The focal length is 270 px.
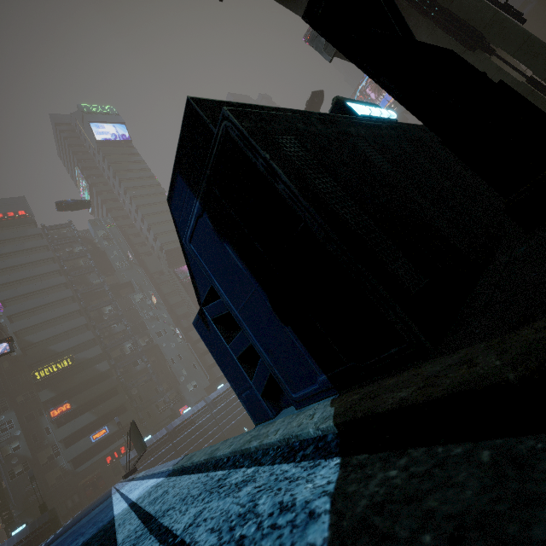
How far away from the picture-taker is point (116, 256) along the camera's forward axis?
59250mm

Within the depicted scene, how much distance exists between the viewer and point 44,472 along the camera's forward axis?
122 feet

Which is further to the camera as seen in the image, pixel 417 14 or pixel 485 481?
pixel 417 14

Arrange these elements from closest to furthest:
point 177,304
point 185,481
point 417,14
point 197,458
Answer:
point 185,481 → point 197,458 → point 417,14 → point 177,304

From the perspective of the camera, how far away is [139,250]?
64.2 metres

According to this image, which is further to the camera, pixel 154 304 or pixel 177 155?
pixel 154 304

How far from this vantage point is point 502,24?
39.2 feet

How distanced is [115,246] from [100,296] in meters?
12.2

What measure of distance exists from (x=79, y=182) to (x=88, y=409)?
62.0 meters

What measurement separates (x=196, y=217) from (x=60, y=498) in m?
54.1

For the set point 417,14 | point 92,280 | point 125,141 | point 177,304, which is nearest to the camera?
point 417,14

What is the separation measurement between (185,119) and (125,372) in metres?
55.8

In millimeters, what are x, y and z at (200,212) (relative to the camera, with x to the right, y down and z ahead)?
(-547, -451, 2047)

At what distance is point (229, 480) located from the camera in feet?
5.32

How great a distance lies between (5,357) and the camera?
42156 millimetres

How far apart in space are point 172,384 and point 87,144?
67.2 metres

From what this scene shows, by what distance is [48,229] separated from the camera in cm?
5419

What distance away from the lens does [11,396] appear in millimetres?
40000

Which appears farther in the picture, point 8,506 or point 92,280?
point 92,280

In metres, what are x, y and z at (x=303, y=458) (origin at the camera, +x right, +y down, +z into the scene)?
(0.13, 0.81, 1.19)

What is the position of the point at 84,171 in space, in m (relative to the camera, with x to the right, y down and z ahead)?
(-48.41, -26.23, 70.25)

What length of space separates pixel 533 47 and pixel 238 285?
58.1 ft

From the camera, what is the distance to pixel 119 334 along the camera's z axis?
169ft
